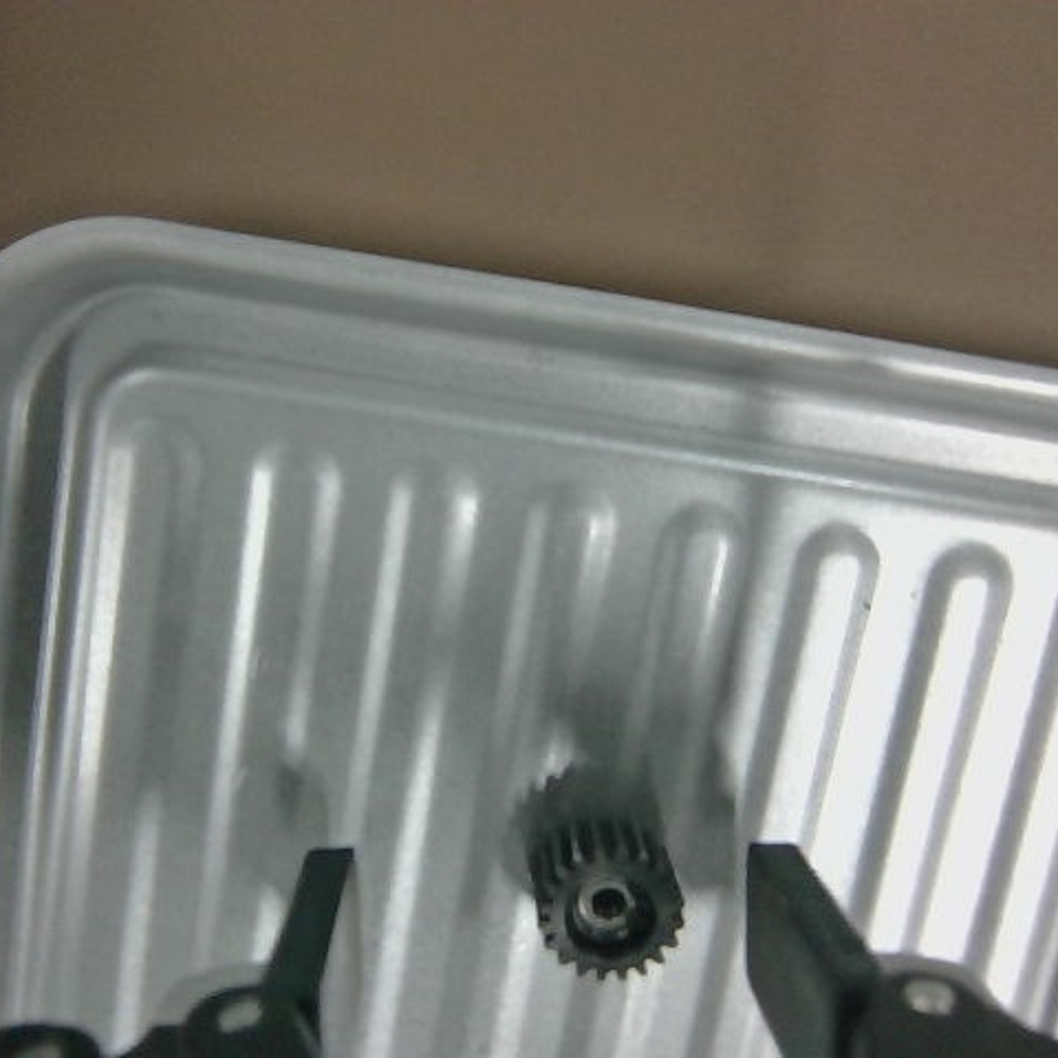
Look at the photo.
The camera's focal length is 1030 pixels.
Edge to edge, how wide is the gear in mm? 21 millimetres
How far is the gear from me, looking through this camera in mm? 154 millimetres
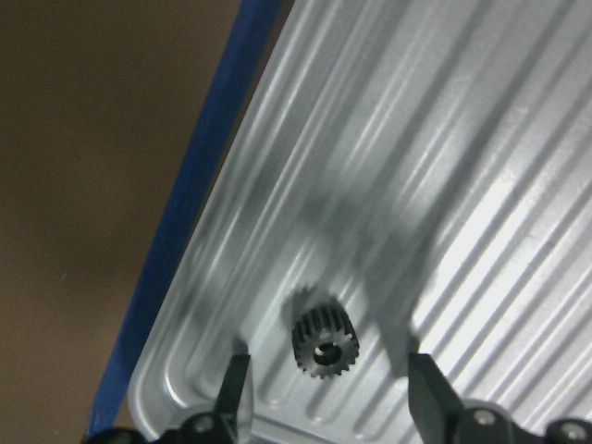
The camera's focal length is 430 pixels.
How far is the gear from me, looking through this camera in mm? 143 millimetres
